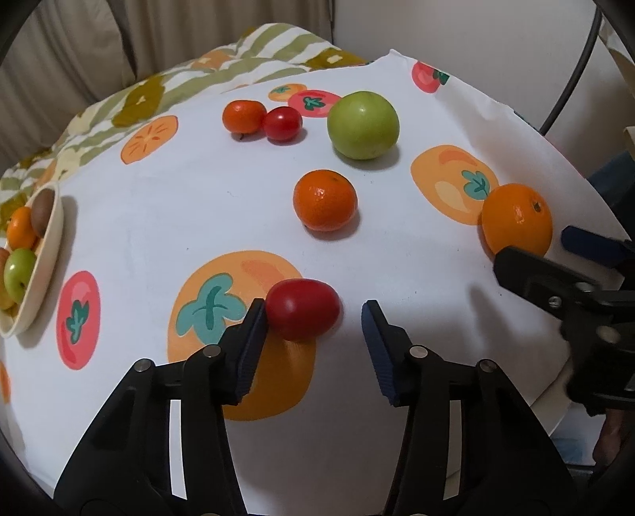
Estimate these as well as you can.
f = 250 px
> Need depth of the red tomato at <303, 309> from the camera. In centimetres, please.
10.6 centimetres.
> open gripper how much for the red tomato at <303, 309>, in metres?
0.035 metres.
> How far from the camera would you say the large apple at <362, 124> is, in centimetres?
14.5 centimetres.
